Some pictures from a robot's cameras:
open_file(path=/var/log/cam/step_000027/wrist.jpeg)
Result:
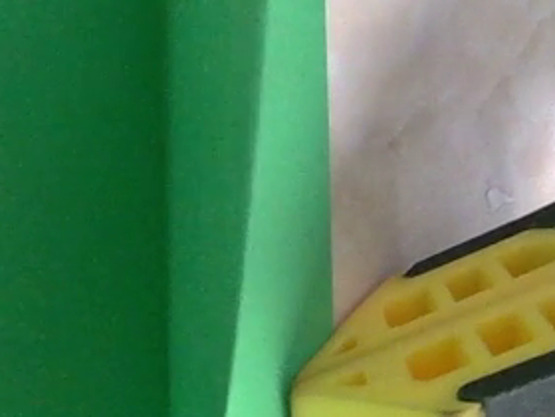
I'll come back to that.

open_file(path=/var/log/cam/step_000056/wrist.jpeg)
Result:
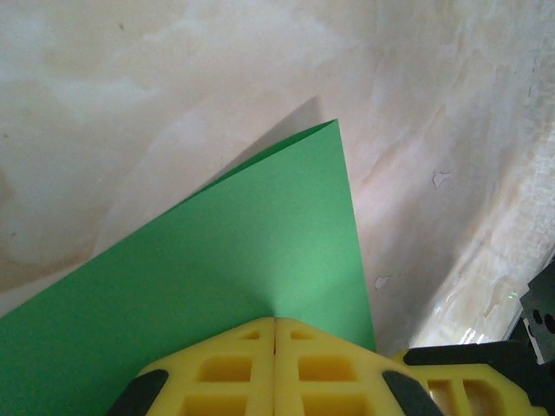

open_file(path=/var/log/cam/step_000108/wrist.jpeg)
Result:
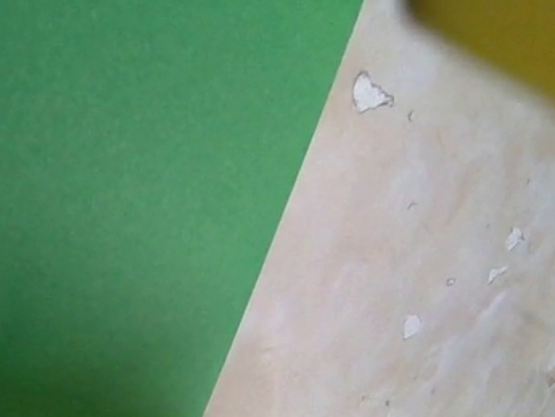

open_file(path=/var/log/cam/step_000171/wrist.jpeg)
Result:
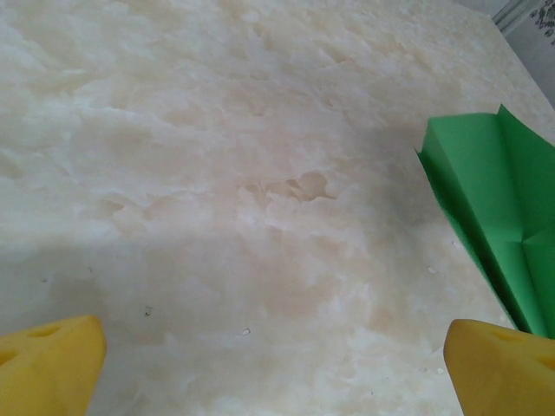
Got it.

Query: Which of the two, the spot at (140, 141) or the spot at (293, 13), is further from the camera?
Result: spot at (293, 13)
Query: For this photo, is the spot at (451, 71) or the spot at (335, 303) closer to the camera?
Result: spot at (335, 303)
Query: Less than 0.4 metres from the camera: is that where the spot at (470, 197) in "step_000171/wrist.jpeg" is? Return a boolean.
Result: True
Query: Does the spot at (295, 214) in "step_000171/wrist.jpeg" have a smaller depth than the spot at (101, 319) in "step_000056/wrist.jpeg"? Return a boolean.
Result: False
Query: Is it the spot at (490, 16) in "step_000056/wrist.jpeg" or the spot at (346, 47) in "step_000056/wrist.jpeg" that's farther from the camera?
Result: spot at (490, 16) in "step_000056/wrist.jpeg"
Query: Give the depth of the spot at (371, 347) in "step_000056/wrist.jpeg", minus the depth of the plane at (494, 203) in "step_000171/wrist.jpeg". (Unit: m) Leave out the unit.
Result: -0.083
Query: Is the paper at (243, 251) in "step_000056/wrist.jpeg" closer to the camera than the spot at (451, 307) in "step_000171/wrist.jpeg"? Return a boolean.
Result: True
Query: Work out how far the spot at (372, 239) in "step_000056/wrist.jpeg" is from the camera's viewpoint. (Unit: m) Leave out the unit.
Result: 0.120
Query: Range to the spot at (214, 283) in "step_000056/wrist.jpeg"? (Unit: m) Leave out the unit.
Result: 0.077
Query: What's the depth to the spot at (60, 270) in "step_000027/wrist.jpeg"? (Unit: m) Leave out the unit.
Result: 0.106
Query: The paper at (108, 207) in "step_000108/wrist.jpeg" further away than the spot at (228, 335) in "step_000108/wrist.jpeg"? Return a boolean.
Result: False
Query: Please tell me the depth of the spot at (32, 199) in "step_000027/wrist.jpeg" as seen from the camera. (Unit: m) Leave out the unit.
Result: 0.101
